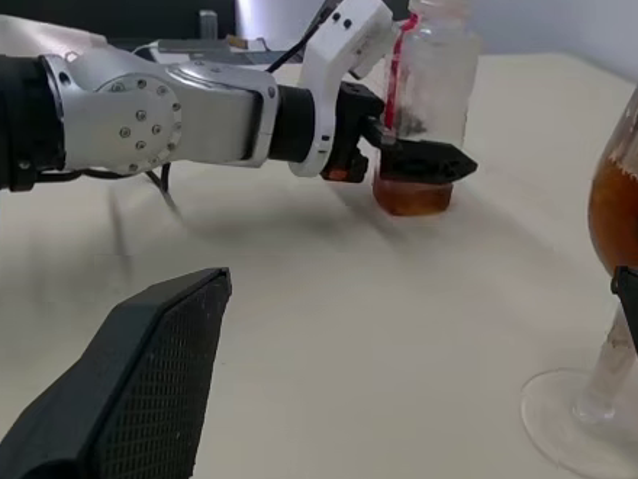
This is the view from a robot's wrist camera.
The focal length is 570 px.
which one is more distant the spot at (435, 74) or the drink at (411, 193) the drink at (411, 193)
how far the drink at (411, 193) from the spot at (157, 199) ~0.196 meters
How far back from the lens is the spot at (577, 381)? ~0.318 meters
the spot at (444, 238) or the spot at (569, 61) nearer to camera the spot at (444, 238)
